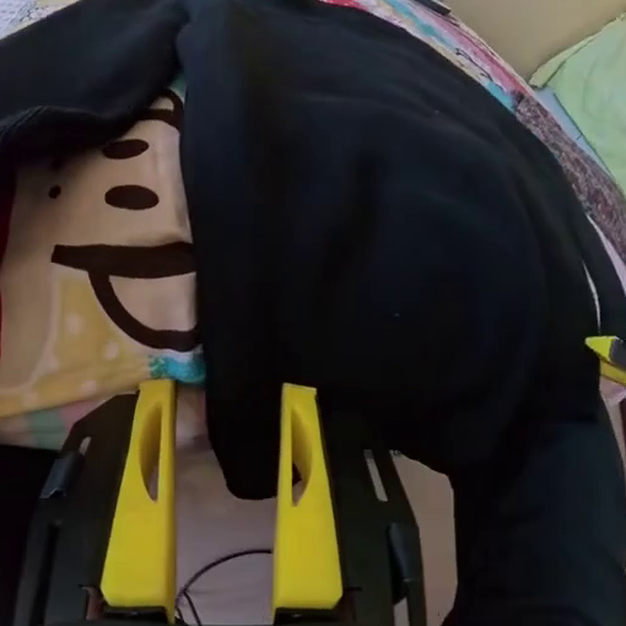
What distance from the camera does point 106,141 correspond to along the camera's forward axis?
0.515 feet

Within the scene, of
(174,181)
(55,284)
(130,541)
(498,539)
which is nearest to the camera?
(130,541)

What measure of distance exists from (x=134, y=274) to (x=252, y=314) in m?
0.056

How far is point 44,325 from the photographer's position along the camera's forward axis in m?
0.115

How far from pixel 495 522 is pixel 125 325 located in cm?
40.3

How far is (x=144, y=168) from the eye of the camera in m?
0.161

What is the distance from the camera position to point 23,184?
129mm

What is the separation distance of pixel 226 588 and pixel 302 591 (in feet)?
2.438

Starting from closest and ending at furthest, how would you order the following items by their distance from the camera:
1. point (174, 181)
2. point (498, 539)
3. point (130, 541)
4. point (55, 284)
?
point (130, 541), point (55, 284), point (174, 181), point (498, 539)

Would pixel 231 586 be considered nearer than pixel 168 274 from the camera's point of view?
No

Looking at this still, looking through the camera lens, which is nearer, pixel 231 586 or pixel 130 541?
pixel 130 541

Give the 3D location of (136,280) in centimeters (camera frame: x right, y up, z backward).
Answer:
(-7.4, 1.7, -13.7)

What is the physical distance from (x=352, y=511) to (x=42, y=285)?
146mm

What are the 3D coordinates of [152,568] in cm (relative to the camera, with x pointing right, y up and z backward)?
(-3.0, -5.0, -5.0)

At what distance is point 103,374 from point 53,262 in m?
0.057

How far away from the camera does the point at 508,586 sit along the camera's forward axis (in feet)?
0.804

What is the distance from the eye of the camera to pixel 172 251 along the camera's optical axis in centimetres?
14.8

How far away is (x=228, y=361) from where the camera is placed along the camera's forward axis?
5.86 inches

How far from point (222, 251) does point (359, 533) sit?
0.125m

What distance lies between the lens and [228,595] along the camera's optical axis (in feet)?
1.806

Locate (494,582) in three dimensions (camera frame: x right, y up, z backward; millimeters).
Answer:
(203, -250, -261)

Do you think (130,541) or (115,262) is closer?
(130,541)

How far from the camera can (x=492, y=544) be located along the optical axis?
0.299 metres
